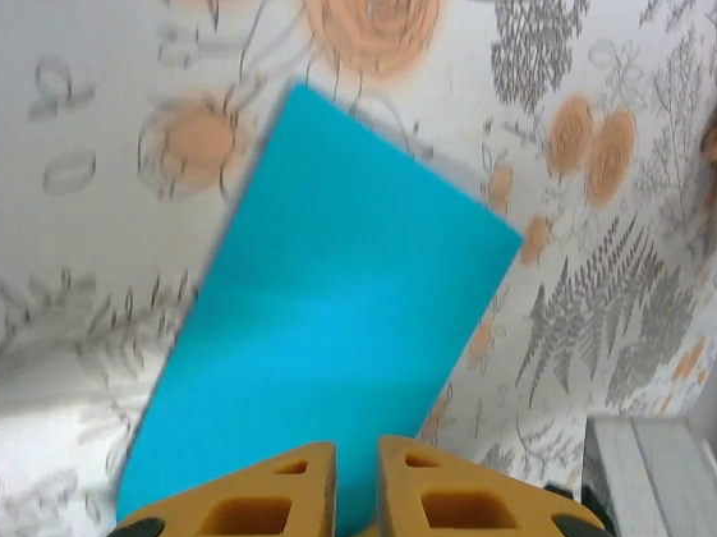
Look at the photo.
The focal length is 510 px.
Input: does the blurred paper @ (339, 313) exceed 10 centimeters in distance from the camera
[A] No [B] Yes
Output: [B]
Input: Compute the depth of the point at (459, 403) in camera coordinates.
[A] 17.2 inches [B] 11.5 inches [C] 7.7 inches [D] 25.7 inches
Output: [C]
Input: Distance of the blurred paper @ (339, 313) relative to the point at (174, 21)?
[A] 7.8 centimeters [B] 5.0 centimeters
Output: [A]
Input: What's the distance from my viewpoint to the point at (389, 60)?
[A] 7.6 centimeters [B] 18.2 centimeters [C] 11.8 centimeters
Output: [C]
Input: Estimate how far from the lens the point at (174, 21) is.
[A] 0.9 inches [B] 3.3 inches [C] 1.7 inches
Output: [B]
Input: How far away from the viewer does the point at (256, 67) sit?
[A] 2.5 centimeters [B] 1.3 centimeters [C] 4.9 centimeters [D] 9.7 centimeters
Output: [D]
